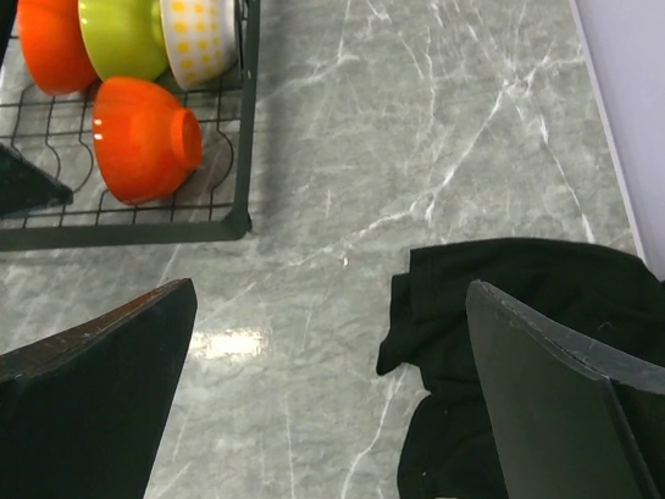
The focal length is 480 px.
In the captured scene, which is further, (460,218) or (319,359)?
(460,218)

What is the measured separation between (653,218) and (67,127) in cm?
59.2

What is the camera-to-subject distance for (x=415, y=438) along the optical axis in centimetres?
38.1

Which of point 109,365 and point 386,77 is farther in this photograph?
point 386,77

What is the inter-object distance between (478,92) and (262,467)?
40.4 cm

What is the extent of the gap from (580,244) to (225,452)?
34.9cm

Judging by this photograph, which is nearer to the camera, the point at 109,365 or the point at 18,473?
the point at 18,473

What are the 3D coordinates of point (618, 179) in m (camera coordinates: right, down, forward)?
(0.269, -0.065, 0.439)

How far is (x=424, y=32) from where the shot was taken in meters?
0.510

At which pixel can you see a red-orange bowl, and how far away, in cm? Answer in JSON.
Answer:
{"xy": [49, 27], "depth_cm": 42.0}

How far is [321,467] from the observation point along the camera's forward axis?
15.18 inches

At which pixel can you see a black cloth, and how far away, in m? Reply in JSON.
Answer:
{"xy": [536, 273], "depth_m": 0.395}

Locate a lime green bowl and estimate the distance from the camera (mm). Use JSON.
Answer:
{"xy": [123, 21], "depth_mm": 420}

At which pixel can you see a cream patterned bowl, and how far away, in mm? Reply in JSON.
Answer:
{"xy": [195, 21], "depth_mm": 407}

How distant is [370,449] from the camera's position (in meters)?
0.387

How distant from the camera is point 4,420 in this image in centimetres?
6.9

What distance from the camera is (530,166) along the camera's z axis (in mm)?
451

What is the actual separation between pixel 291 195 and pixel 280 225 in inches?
1.23

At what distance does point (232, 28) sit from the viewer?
1.412 ft

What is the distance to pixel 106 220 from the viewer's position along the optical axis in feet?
1.539

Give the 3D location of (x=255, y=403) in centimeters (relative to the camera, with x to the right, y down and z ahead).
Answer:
(-6.4, 12.8, 40.6)
